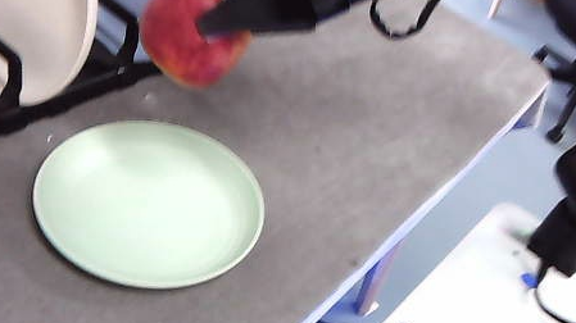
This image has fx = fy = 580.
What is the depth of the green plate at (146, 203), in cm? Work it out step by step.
Physical span: about 20.0 cm
Edge pixels: (33, 205), (263, 205)
Apparent span = 263 - 33 = 230 px
Distance from the camera = focal length * physical span / apparent span = 580 * 20.0 / 230 = 50.4 cm
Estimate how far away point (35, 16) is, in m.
0.555
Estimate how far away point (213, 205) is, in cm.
55.6
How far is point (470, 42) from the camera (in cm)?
93.3
